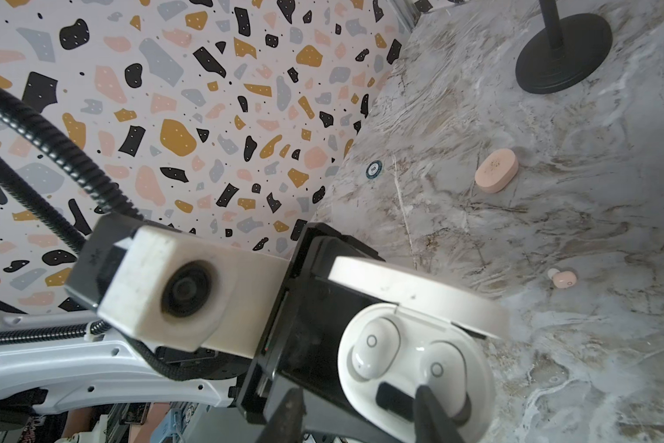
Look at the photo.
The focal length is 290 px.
<question>To place the matte pink case seen at (495, 170) at the ribbed black conduit, which direction across the image would it travel, left or right?</question>
<answer>left</answer>
<question>To get the ribbed black conduit over to the glossy white pebble-shaped charging case seen at (411, 333), would it have to go right or left in the image?</question>
<answer>right</answer>
<question>In the image, should the ribbed black conduit move up or down to reach the glossy white pebble-shaped charging case seen at (411, 333)?</question>
<answer>down</answer>
<question>In the frame, which way do you look from the glossy white pebble-shaped charging case seen at (411, 333) to find the matte pink case seen at (495, 170): down or up?</question>
<answer>up</answer>
<question>The glossy white pebble-shaped charging case seen at (411, 333) is the goal; which way does the matte pink case seen at (495, 170) move relative to the camera: farther or closer?</question>
<answer>closer</answer>
<question>Is the matte pink case seen at (495, 170) too wide to go between the gripper's fingers at their full opening of 10 centimeters?</question>
<answer>no</answer>
<question>Is the ribbed black conduit a place that the matte pink case seen at (495, 170) reaches by moving closer to the camera or farther from the camera?</question>
<answer>closer</answer>
